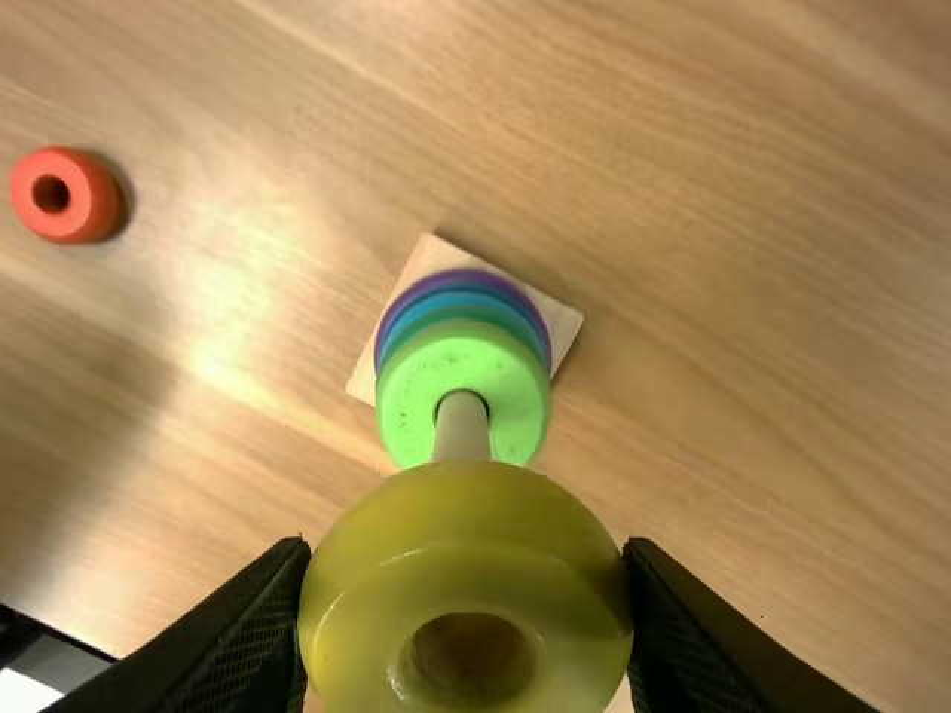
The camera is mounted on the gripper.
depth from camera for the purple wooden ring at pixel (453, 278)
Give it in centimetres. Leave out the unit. 23.9
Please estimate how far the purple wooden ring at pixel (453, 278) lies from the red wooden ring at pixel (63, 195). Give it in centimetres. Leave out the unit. 18.9
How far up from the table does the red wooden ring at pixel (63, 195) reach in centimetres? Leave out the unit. 2.0
